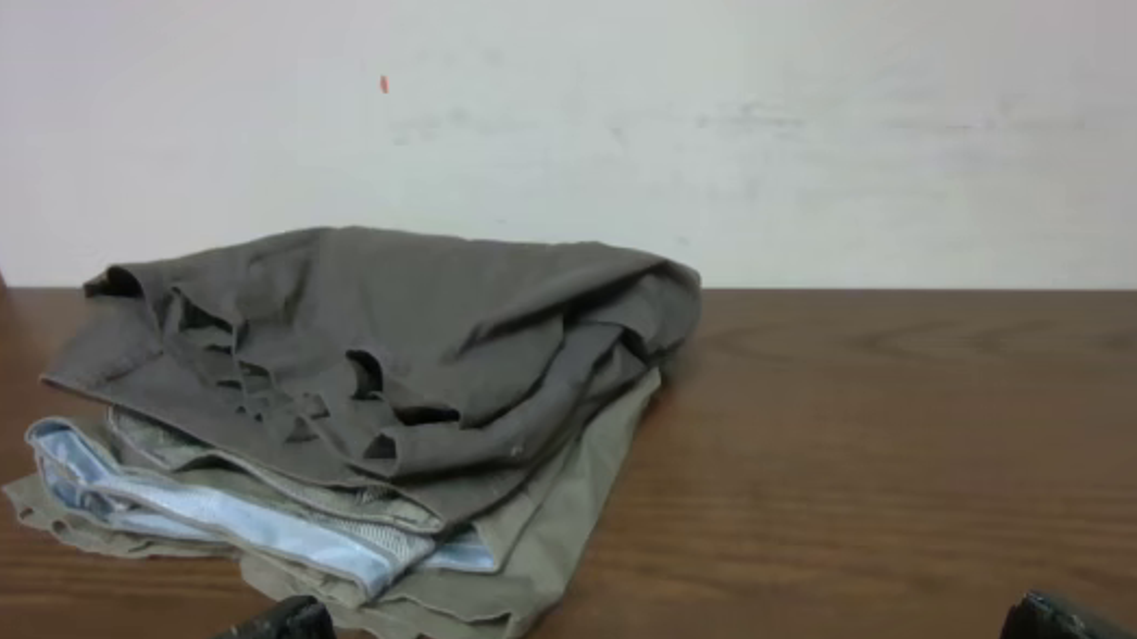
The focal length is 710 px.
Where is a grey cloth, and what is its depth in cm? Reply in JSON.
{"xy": [390, 359], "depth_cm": 30.4}
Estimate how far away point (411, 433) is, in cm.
28.9
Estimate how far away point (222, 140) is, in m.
0.559
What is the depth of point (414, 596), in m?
0.300
